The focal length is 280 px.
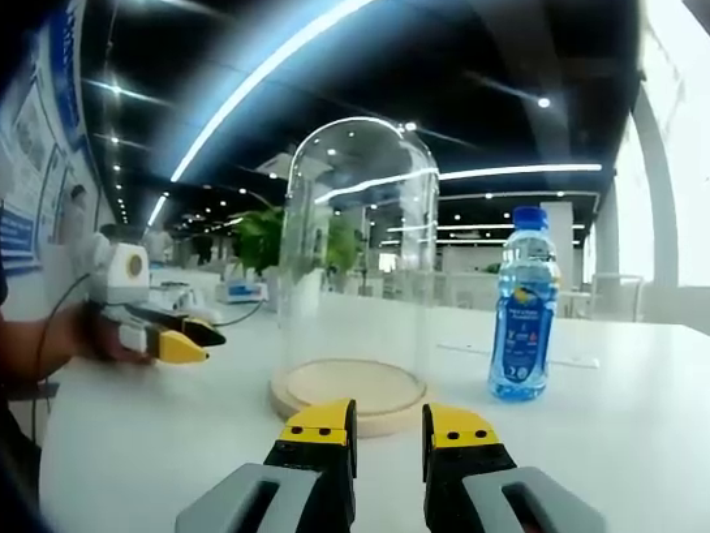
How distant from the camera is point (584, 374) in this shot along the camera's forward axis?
0.261m

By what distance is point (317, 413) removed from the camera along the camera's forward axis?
9.8 cm

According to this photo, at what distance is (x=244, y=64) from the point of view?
201.4 cm

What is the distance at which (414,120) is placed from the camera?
284.8 cm

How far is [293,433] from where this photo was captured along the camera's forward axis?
3.33 inches

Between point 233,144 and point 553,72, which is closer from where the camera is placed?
point 553,72

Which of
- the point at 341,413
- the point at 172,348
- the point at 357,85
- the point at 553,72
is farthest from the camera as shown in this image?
the point at 357,85

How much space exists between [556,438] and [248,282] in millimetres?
884

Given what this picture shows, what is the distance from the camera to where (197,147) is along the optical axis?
11.063 feet

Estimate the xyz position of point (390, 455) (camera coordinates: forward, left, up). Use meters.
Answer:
(0.160, -0.021, -0.134)

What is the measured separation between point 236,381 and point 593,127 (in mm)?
3768

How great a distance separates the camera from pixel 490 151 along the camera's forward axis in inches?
122.66

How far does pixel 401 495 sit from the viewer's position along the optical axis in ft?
0.378

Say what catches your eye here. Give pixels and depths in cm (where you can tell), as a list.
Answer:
- bottle [525, 304]: 22.9 cm
- table [640, 445]
- glass cover [360, 262]

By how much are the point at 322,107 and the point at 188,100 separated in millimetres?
1706

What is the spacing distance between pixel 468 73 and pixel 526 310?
8.883 ft

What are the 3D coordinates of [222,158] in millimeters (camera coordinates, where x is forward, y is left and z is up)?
(3809, 2177, 1710)

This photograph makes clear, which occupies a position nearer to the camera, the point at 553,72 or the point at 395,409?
the point at 395,409
